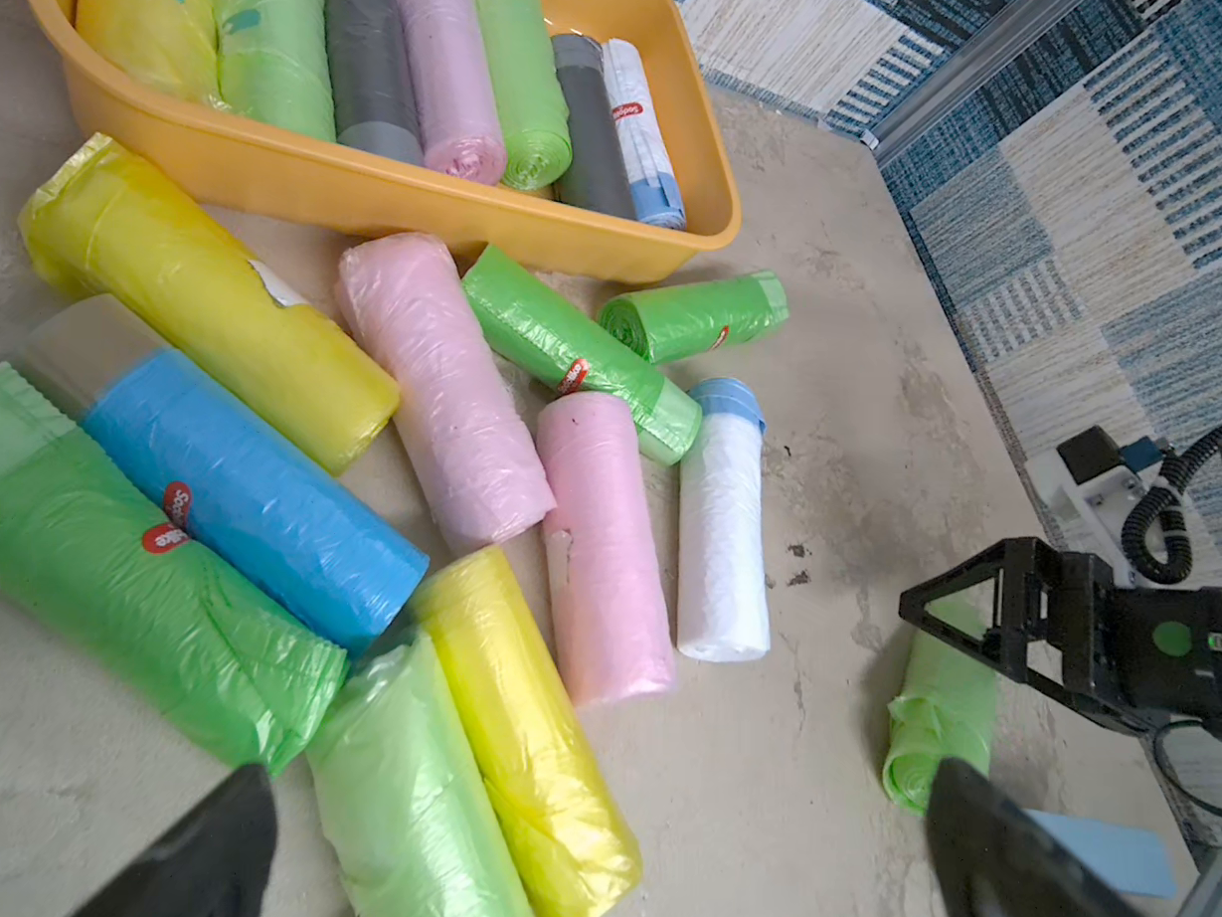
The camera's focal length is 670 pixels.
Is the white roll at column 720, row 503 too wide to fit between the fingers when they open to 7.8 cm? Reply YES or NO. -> NO
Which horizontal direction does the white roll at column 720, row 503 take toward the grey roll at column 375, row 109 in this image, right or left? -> left
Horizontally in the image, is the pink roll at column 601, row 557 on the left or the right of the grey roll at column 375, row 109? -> right
